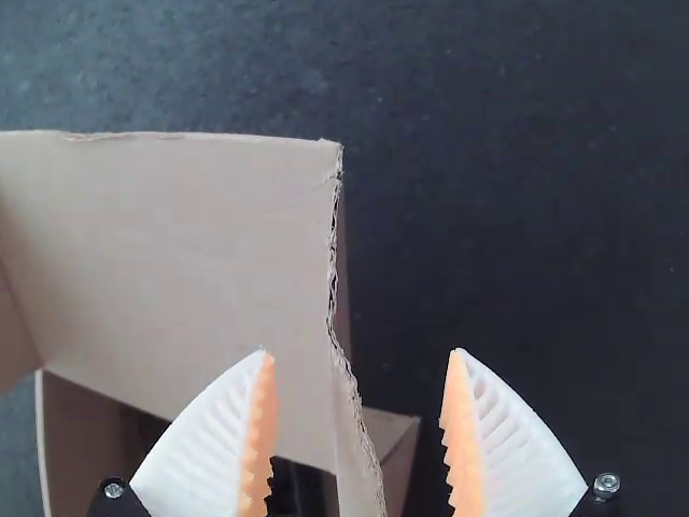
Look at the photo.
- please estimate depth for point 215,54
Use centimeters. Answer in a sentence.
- From the lens, point 215,54 is about 32.1 cm away.
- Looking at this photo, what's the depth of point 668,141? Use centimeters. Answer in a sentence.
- Measured from the camera, point 668,141 is 24.8 cm away.
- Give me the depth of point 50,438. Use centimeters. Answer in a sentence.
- Relative to the camera, point 50,438 sits at a depth of 25.0 cm.
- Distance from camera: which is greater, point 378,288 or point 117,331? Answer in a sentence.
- Depth comparison of point 378,288 and point 117,331: the farther is point 378,288.
